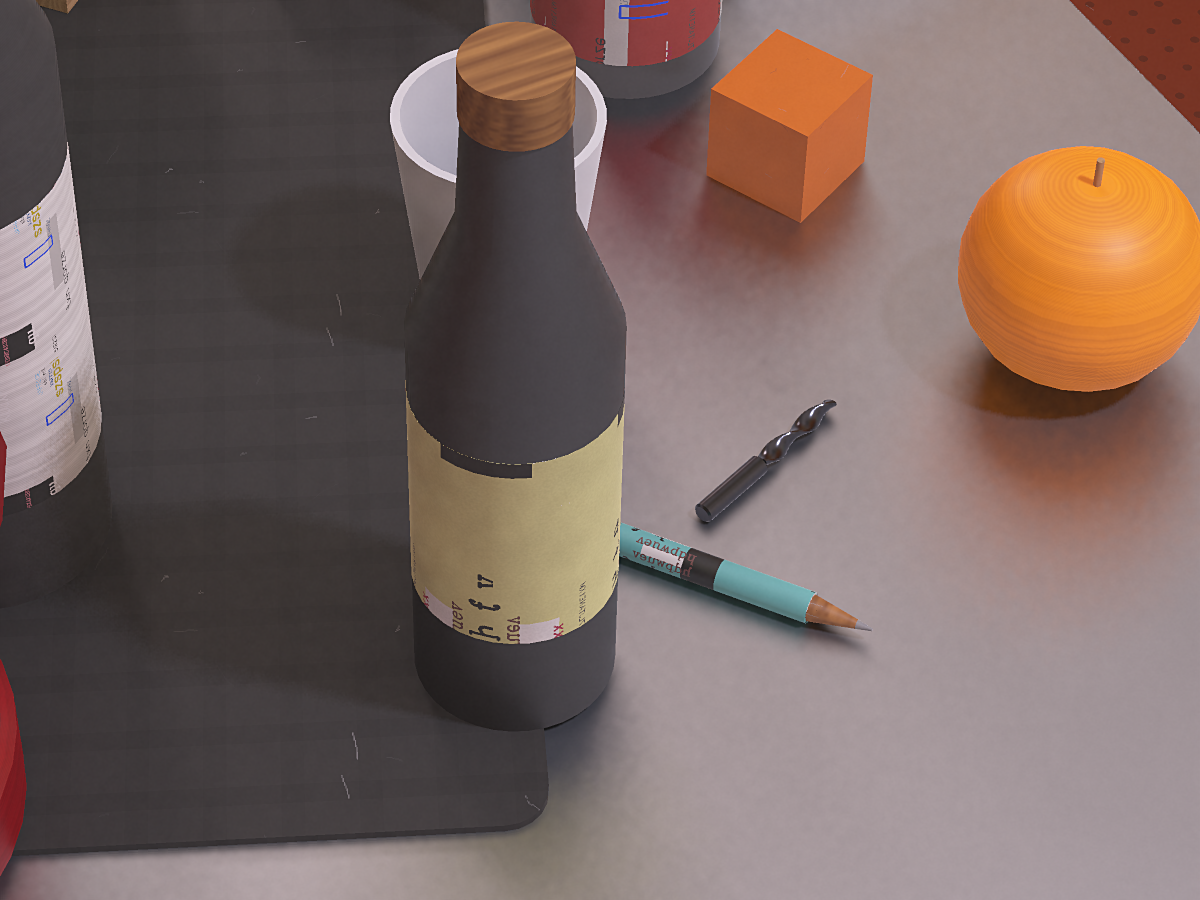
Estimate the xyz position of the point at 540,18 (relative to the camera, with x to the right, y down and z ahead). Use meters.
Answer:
(-0.021, -0.150, 1.209)

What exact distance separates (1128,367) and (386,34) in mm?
305

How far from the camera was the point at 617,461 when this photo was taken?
0.962 meters

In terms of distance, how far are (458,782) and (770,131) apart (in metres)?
0.268

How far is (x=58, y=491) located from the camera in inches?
40.30

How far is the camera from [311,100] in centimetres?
120.4

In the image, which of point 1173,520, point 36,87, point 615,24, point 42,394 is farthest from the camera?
point 615,24

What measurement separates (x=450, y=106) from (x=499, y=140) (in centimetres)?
23.4

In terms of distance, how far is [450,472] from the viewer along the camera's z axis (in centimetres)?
94.3

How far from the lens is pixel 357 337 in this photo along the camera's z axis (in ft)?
3.694

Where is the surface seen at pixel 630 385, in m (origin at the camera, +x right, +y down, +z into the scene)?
(0.010, -0.021, 1.117)

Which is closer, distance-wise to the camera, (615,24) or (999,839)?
(999,839)

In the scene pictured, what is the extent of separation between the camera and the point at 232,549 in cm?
106.3

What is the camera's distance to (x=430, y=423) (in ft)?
3.070

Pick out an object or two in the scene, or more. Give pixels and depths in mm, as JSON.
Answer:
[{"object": "pen", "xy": [731, 579], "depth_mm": 1050}, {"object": "bottle", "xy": [515, 408], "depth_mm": 917}]

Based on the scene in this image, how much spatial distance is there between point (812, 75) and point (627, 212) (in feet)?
0.253

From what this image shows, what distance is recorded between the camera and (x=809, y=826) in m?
0.998

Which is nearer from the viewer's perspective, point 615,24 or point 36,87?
point 36,87
